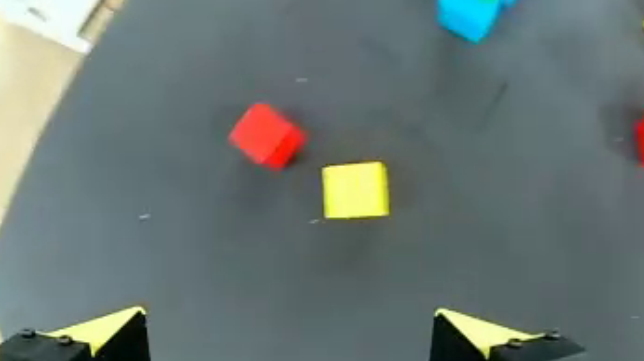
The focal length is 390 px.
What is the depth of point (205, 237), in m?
0.279
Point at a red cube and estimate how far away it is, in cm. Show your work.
Location: (267, 136)
Endpoints: (251, 158), (284, 116)
Size in the image = √((284 − 251)² + (158 − 116)²) = 53 px
True size ≈ 3.4 cm
Distance from the camera = focal length × true size ÷ size in the image = 390 × 3.4 ÷ 53 = 25.0 cm
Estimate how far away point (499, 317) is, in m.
0.203
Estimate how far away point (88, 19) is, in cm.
132.2
